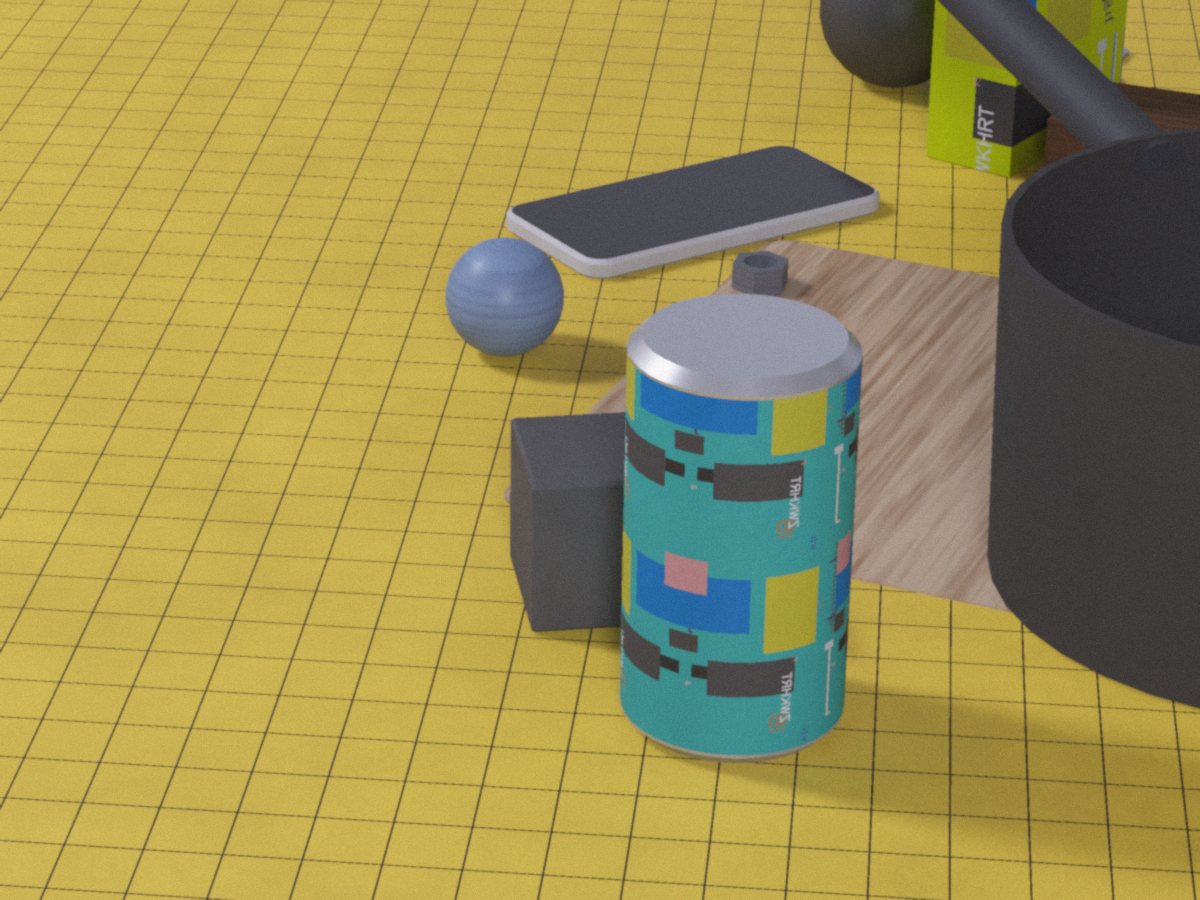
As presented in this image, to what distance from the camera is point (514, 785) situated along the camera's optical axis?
98.8 cm

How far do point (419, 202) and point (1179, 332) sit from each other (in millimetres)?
349

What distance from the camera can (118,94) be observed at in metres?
1.497

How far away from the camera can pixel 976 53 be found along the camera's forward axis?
1.410 meters

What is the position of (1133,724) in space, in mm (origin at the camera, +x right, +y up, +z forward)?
(157, -81, 1025)

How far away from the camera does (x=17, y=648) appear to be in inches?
41.56

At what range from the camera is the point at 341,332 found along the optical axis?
1.273 m

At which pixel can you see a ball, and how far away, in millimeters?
(504, 297), 1229 millimeters

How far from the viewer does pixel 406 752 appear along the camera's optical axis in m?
1.004

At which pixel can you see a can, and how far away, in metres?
(738, 525), 0.963 metres

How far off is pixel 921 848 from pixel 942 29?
53.7 centimetres

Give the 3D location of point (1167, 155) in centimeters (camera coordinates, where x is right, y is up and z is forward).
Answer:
(18.6, 9.7, 114.2)

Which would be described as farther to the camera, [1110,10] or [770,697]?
[1110,10]

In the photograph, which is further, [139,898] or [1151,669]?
[1151,669]

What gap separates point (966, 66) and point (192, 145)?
32.1cm

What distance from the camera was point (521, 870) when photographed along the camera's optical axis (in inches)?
37.33

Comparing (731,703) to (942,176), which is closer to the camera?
(731,703)

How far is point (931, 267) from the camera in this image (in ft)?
4.378

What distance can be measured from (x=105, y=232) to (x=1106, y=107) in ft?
1.357
